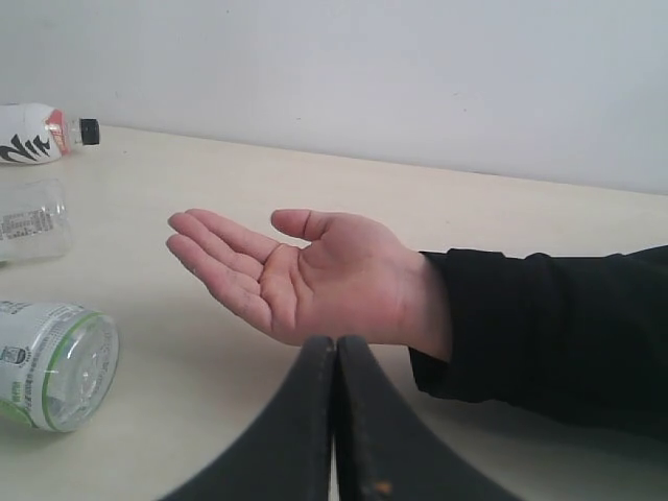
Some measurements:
Seen from the camera, the point at column 265, row 241 lies at a depth of 31.7 centimetres.
In the depth comparison of the lime-label bottle @ column 57, row 364 and the point at column 637, row 150, the closer one is the lime-label bottle @ column 57, row 364.
The camera sees the point at column 531, row 395 at a depth of 27.2 centimetres.
The range from the camera to the point at column 170, row 102 is 70.9 centimetres.
The distance from the camera to the point at column 249, row 221 is 53.6 centimetres.
